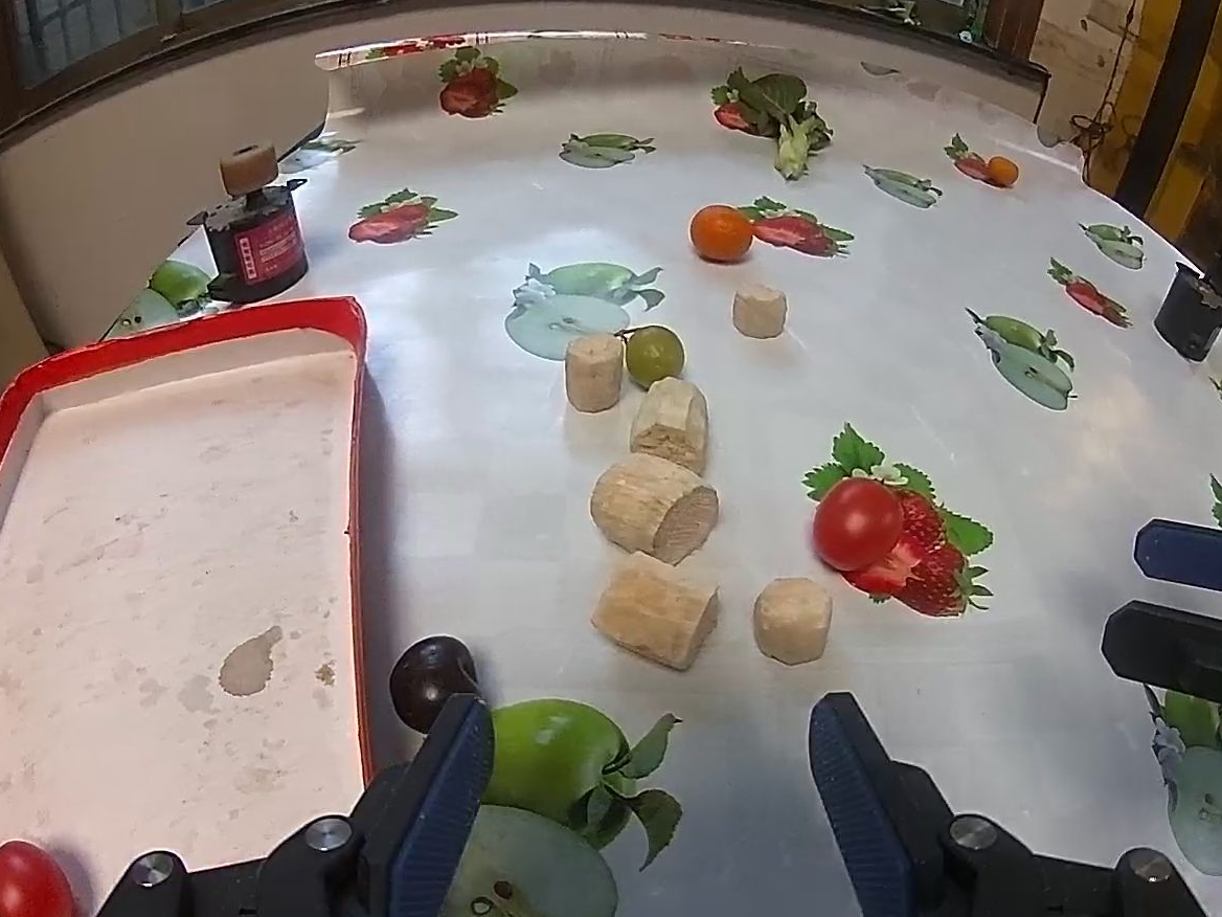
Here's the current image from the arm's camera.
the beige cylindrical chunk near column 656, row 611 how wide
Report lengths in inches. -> 1.3in
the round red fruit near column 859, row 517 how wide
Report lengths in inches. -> 1.4in
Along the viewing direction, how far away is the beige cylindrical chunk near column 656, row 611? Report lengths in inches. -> 7.3in
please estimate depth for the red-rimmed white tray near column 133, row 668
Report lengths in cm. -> 16.9cm
